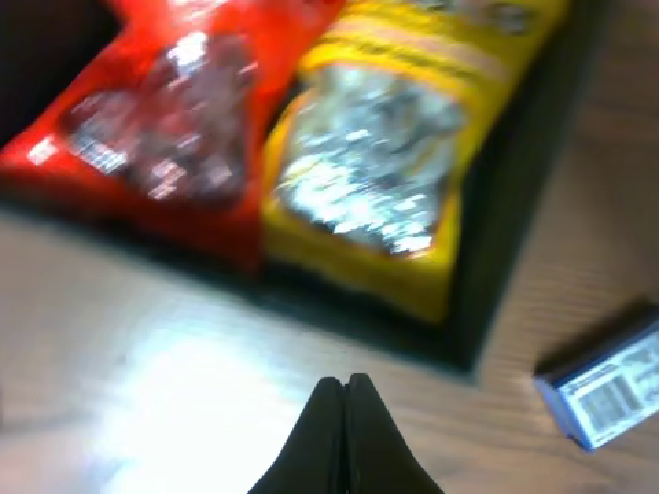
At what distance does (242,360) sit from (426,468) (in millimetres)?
112

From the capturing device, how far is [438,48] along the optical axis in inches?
6.74

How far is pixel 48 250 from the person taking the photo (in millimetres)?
225

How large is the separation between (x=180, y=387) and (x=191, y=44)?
0.533 ft

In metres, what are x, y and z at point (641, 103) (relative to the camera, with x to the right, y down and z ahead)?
(0.164, -0.075, 0.227)

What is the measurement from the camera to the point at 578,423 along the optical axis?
8.13 inches

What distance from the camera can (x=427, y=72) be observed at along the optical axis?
0.172 meters

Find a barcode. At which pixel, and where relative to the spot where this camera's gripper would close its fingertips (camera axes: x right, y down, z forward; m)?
(610, 383), offset (0.131, 0.031, 0.112)

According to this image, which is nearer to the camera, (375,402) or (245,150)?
(375,402)

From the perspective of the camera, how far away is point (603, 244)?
0.752 feet

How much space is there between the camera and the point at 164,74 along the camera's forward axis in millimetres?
173

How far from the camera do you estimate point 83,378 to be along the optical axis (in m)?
0.229

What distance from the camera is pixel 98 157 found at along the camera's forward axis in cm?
17.0

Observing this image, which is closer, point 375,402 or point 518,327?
point 375,402

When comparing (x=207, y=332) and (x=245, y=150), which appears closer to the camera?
(x=245, y=150)

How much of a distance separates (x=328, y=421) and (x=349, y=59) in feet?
0.473

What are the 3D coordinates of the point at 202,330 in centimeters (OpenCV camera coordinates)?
(-6.5, 4.2, 22.9)

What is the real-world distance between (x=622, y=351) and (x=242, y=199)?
19.1 centimetres
